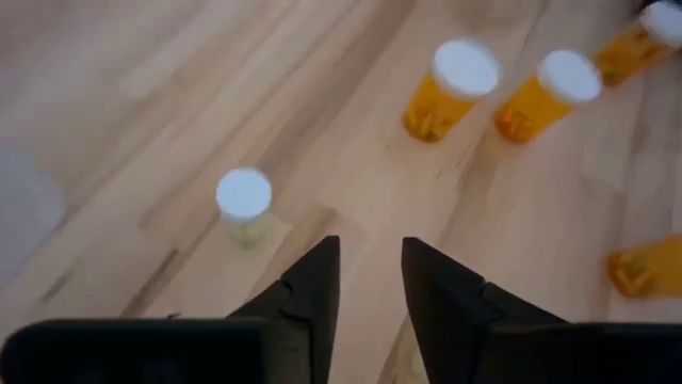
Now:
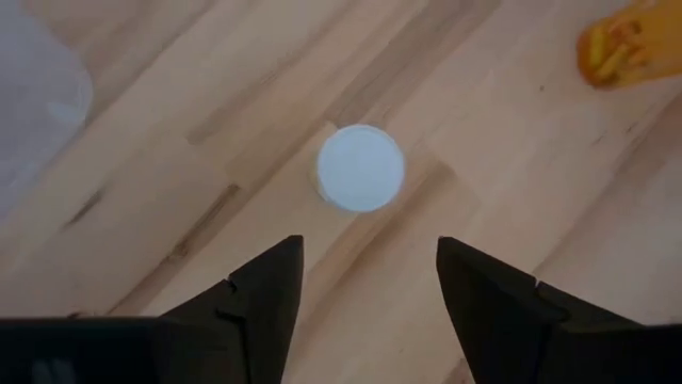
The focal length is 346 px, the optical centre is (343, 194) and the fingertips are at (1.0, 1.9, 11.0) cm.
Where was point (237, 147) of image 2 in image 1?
[174, 224]
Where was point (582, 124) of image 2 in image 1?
[424, 165]
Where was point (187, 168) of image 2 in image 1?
[136, 244]
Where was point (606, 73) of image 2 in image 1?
[425, 130]
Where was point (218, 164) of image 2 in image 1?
[160, 238]
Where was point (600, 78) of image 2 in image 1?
[423, 134]
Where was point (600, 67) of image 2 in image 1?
[420, 127]
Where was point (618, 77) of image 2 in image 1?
[435, 132]
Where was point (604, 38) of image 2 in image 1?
[416, 112]
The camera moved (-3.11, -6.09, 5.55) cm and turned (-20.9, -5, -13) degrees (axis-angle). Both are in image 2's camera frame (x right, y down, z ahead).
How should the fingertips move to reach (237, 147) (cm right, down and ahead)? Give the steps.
Match in image 1: (174, 224)
Lens distortion: small
Corrected for the turn = (174, 224) rotated by (20.9, 5, 13) degrees = (214, 60)
Parallax in y = 60 − 147 = -87 px
Pixels from centre = 60 − 194 = -134 px
Depth = (focal length × move down − pixels from centre × move ahead) / parallax = (346 × (-6.09) − (-134) × 5.55) / (-87) = (-2107.14 − (-743.7)) / (-87) = -1363.44 / (-87) = 15.7 cm
Right of the camera = (x − centre x) × depth / focal length = (237 − 343) × 15.7 / 346 = -4.8 cm
Down from the camera = (y − centre y) × depth / focal length = (147 − 194) × 15.7 / 346 = -2.1 cm
Offset = (right, down, depth) − fingertips = (-4.8, -2.1, 15.7) − (1.0, 1.9, 11.0) = (-5.8, -4.0, 4.7) cm
Would closing now pinch that exact spot? no
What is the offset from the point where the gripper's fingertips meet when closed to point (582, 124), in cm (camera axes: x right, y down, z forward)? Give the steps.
Match in image 1: (424, 165)
Lens distortion: small
Corrected for the turn = (424, 165) rotated by (20.9, 5, 13) degrees = (487, 52)
Parallax in x = 487 − 582 = -95 px
Pixels from centre = 487 − 343 = 144 px
Depth = (focal length × move right − pixels from centre × move ahead) / parallax = (346 × (-3.11) − 144 × 5.55) / (-95) = (-1076.06 − 799.2) / (-95) = -1875.26 / (-95) = 19.7 cm
Right of the camera ≈ 13.7 cm
Down from the camera ≈ -4.1 cm
Offset = (right, down, depth) − fingertips = (13.7, -4.1, 19.7) − (1.0, 1.9, 11.0) = (12.7, -6.0, 8.7) cm
Would closing now pinch that exact spot? no
